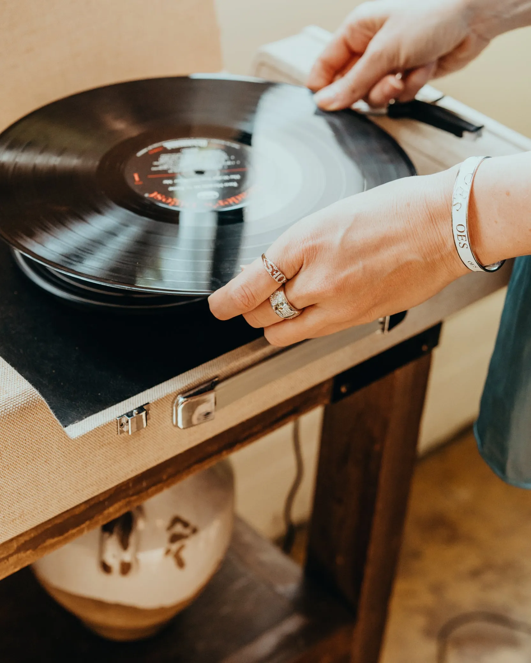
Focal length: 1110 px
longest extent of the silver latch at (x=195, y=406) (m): 0.042
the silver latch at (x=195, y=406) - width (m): 0.026
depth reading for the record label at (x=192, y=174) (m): 0.867
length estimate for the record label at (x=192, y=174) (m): 0.097
